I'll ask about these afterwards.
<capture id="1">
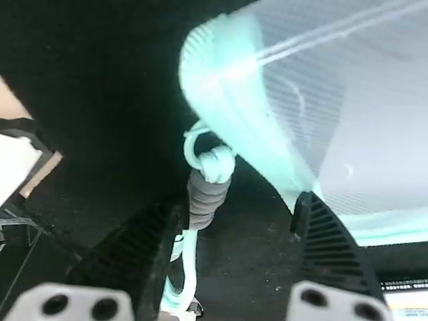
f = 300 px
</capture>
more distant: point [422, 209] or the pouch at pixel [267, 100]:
point [422, 209]
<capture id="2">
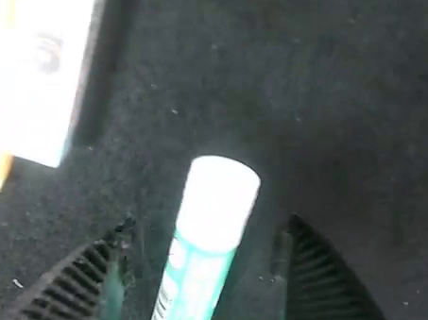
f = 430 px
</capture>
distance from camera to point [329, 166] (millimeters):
133
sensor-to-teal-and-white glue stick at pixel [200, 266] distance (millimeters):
129
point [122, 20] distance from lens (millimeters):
113
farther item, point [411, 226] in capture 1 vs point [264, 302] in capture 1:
point [264, 302] in capture 1
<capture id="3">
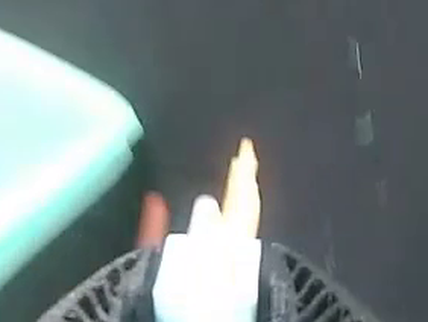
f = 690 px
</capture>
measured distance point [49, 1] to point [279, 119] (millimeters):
118
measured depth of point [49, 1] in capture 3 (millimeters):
320
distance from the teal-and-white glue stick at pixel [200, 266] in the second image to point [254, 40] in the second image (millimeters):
67
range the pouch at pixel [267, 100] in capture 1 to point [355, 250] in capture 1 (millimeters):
54
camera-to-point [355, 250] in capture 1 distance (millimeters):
91
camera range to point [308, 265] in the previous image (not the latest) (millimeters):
108
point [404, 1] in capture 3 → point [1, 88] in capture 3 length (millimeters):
192
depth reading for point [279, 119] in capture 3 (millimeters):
312
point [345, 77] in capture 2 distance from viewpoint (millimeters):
122
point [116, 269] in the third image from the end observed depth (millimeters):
88
